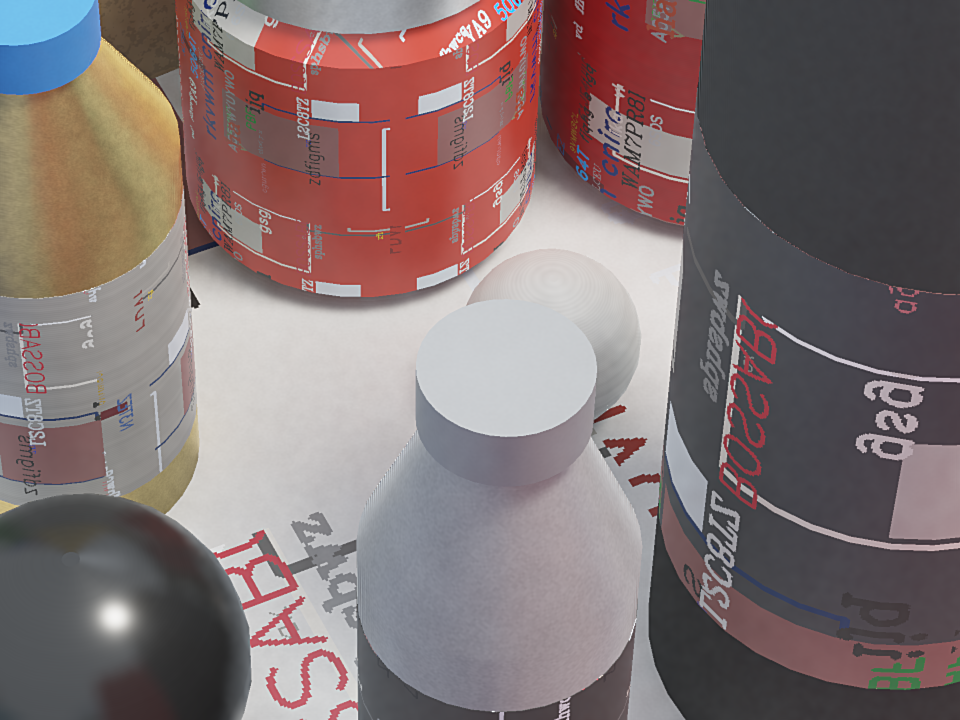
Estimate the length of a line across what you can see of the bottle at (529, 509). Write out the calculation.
True span ≈ 4.7 cm
Edge pixels: (364, 509), (633, 509)
Span in the image = 633 - 364 = 269 px
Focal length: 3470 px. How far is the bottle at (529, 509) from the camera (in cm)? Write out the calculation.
Depth = focal length × true span / span in the image = 3470 × 4.7 / 269 = 60.6 cm
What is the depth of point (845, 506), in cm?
63.5
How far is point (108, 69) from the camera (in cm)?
67.2
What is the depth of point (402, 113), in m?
0.741
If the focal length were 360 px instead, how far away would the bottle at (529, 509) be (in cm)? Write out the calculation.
Depth = focal length × true span / span in the image = 360 × 4.7 / 269 = 6.3 cm
